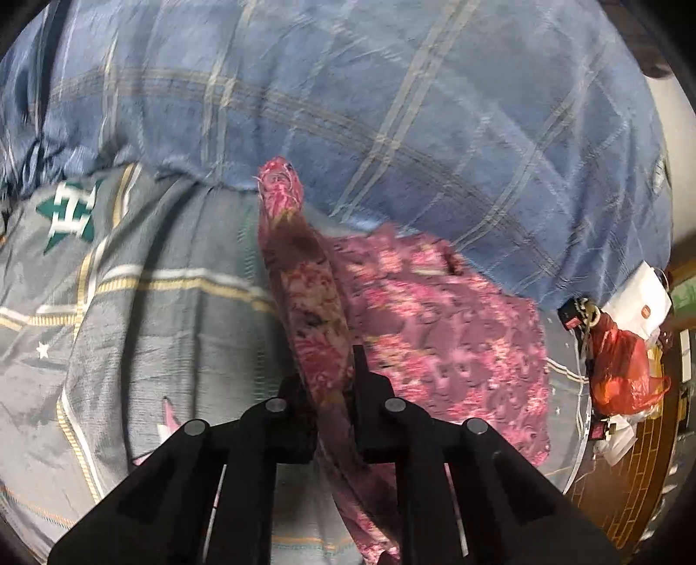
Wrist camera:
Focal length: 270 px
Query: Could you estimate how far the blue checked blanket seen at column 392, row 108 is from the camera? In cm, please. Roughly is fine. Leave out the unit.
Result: 18
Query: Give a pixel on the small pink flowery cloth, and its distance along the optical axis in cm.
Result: column 434, row 330, 23 centimetres
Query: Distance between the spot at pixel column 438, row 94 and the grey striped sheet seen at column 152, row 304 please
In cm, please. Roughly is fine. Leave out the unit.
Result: 28
